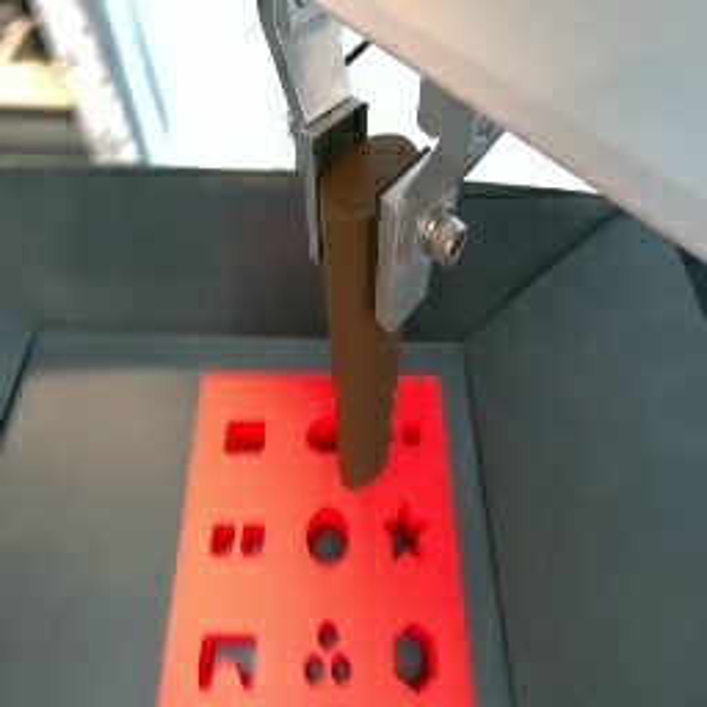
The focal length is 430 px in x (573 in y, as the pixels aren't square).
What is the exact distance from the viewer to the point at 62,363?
46.7 centimetres

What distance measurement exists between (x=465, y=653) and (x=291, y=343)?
28.8 cm

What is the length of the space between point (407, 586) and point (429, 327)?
0.736 feet

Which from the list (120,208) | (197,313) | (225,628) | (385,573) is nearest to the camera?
(225,628)

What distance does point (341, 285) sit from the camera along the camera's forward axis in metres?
0.147

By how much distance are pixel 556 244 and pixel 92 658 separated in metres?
0.511

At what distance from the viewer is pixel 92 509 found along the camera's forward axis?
1.333 ft

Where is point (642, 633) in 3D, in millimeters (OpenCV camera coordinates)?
(214, 152, 307)

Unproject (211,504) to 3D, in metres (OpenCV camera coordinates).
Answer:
(-0.114, 0.096, 0.365)

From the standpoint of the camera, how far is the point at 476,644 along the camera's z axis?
37.7 cm

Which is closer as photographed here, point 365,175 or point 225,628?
point 365,175

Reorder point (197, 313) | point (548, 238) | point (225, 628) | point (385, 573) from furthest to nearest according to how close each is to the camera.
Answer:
point (197, 313), point (548, 238), point (385, 573), point (225, 628)

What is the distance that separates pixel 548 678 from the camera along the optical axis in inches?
13.48

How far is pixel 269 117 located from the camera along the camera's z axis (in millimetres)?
454

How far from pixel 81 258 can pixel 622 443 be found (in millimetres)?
516

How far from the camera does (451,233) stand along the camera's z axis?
11.7 centimetres

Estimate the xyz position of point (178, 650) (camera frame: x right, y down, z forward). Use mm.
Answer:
(-125, 167, 320)

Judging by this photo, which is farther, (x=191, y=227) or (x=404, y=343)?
(x=404, y=343)

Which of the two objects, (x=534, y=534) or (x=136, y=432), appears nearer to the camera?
(x=534, y=534)

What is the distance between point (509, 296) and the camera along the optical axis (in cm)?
47.0

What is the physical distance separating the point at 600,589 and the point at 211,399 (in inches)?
13.76

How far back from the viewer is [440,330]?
0.495 meters

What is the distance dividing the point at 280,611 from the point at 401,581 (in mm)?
98
